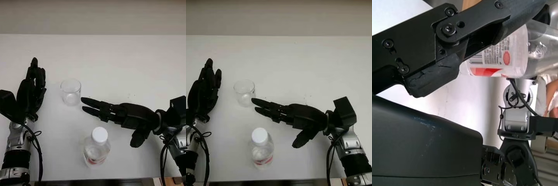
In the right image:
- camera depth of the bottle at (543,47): 0.154 metres
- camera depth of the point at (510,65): 0.165 metres
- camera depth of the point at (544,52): 0.154 metres
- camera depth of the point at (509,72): 0.171 metres
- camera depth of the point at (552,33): 0.154 metres
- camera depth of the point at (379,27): 0.179 metres
